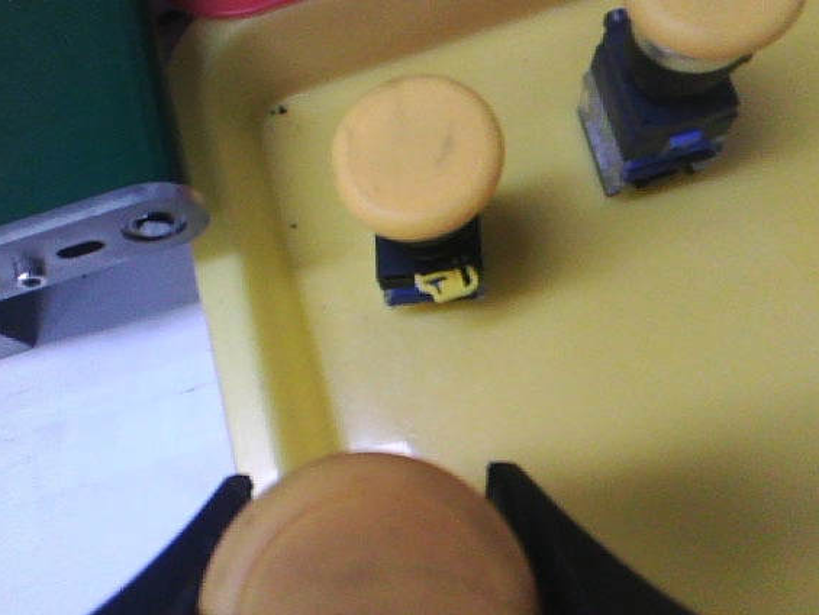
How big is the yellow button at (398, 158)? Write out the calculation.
True size ≈ 3.7 cm
Edges: (332, 158), (502, 158)
Apparent size = 502 − 332 = 170 px
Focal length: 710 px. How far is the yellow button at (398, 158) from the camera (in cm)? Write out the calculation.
Depth = focal length × true size / apparent size = 710 × 3.7 / 170 = 15.5 cm
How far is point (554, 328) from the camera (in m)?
0.22
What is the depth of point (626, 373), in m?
0.21
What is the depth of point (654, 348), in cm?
21.2
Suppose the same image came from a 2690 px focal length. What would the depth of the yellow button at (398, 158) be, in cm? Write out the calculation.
Depth = focal length × true size / apparent size = 2690 × 3.7 / 170 = 58.5 cm
